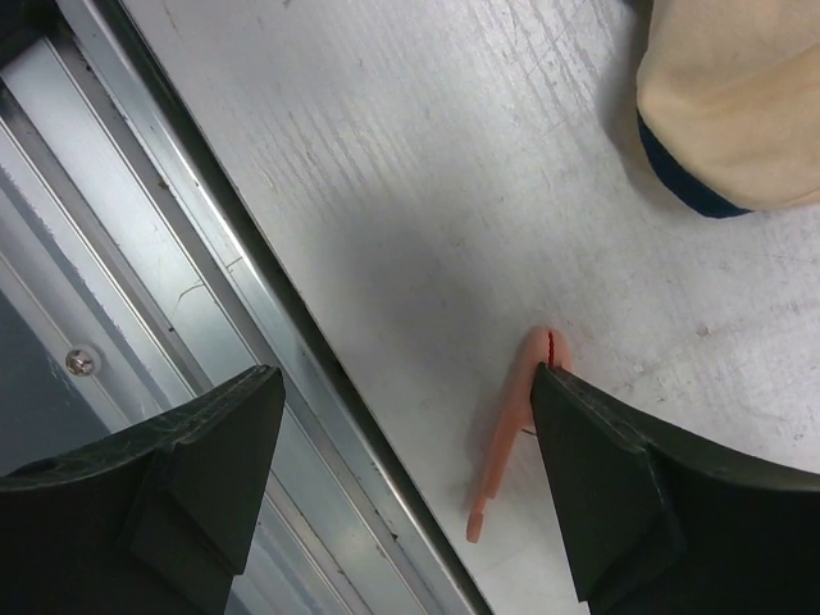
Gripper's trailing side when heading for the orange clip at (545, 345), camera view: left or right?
Left
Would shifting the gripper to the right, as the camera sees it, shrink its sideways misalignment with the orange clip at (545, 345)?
Yes
